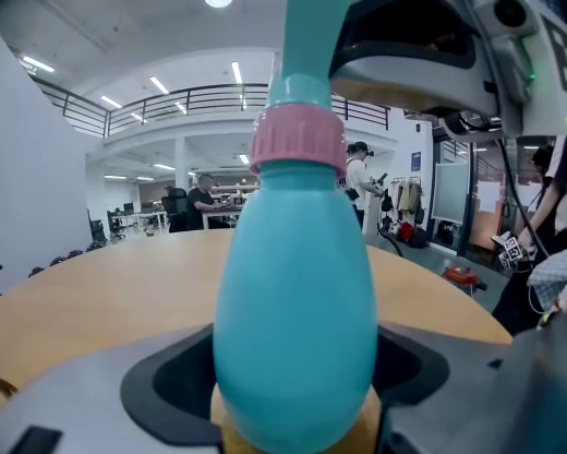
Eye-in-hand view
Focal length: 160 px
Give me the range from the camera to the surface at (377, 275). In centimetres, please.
26.4 centimetres
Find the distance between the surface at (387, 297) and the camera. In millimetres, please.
195 millimetres
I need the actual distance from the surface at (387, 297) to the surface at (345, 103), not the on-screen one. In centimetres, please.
470.2 centimetres
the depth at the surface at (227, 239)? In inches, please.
20.8 inches
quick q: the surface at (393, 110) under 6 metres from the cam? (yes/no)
yes
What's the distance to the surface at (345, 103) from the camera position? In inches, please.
134.9 inches
